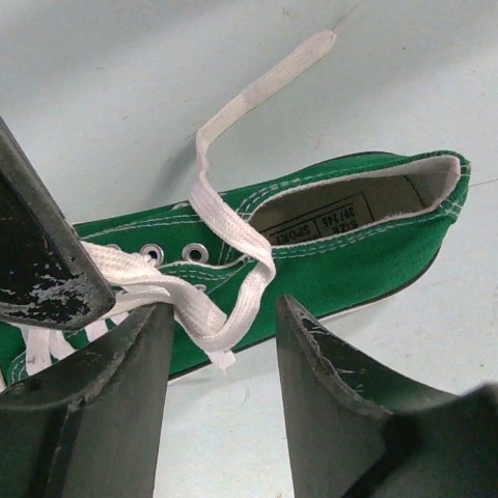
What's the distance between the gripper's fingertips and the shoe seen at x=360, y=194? Approximately 8.2 cm.
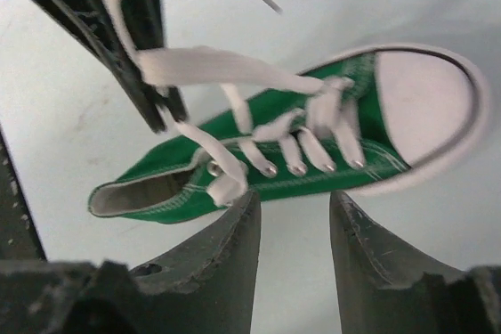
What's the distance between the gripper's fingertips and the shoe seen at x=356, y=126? Approximately 9.0 cm.
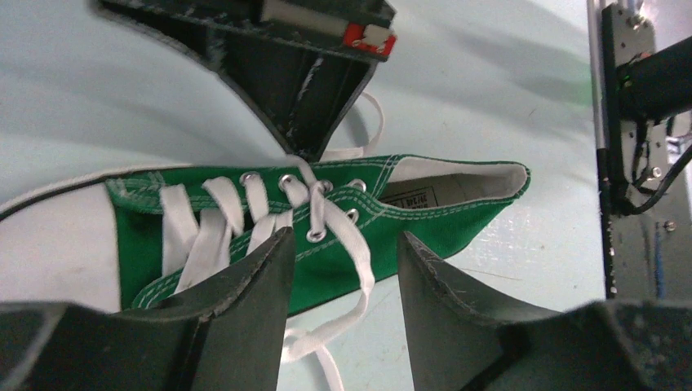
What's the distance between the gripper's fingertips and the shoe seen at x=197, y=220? Approximately 6.5 cm.
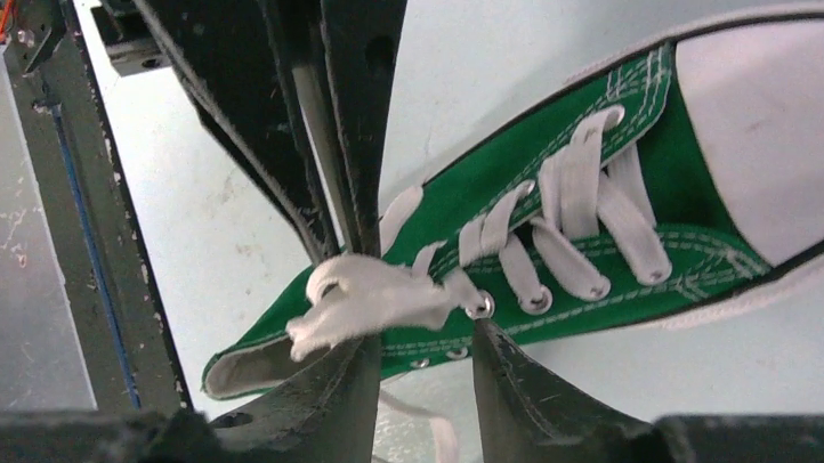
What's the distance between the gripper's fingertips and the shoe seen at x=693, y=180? Approximately 8.7 cm.
